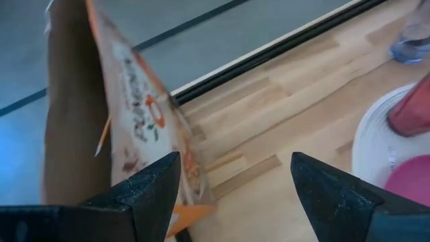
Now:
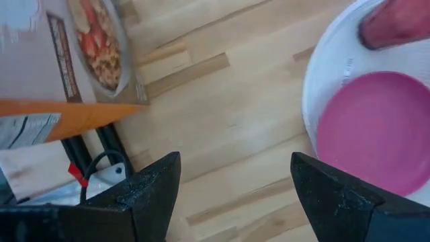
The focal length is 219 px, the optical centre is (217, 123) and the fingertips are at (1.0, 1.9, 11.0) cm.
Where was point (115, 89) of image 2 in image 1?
[199, 193]
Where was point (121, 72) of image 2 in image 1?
[200, 179]
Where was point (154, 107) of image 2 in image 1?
[220, 208]
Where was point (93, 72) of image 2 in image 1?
[188, 181]
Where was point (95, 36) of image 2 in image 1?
[186, 154]
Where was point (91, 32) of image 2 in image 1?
[187, 152]
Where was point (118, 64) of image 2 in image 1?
[199, 173]
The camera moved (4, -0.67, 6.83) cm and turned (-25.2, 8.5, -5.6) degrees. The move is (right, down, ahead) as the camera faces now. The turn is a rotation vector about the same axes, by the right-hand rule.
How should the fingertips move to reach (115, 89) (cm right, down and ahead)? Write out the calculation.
Match in image 1: (199, 193)
Lens distortion: small
With the camera's turn undone = (199, 193) rotated by (25.2, -8.5, 5.6) degrees = (165, 91)
Parallax in x = 165 - 115 = 50 px
Pixels from centre = 165 - 217 = -52 px
Depth = (focal length × move right - pixels from centre × move ahead) / parallax = (219 × 4 - (-52) × 6.83) / 50 = (876 - (-355.16)) / 50 = 1231.16 / 50 = 24.6 cm
Right of the camera = (x - centre x) × depth / focal length = (115 - 217) × 24.6 / 219 = -11.5 cm
Down from the camera = (y - centre y) × depth / focal length = (89 - 123) × 24.6 / 219 = -3.8 cm
Offset = (right, down, depth) - fingertips = (-11.5, -3.8, 24.6) - (1.0, 1.9, 11.0) = (-12.5, -5.7, 13.6) cm
Between the fingers? no
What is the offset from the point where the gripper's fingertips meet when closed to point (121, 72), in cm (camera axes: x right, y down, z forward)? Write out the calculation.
Match in image 1: (200, 179)
Lens distortion: small
With the camera's turn undone = (200, 179) rotated by (25.2, -8.5, 5.6) degrees = (166, 78)
Parallax in x = 166 - 121 = 45 px
Pixels from centre = 166 - 217 = -51 px
Depth = (focal length × move right - pixels from centre × move ahead) / parallax = (219 × 4 - (-51) × 6.83) / 45 = (876 - (-348.33)) / 45 = 1224.33 / 45 = 27.2 cm
Right of the camera ≈ -12.0 cm
Down from the camera ≈ -6.4 cm
Offset = (right, down, depth) - fingertips = (-12.0, -6.4, 27.2) - (1.0, 1.9, 11.0) = (-13.0, -8.3, 16.2) cm
Between the fingers? no
